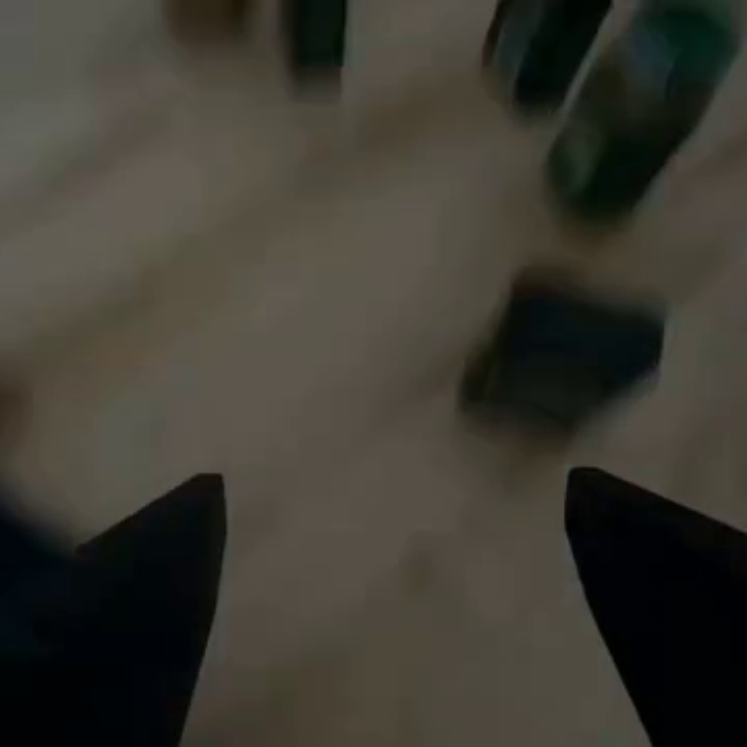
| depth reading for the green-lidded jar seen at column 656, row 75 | 27cm |
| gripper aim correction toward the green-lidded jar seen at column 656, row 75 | right: 12cm, up: 8cm |
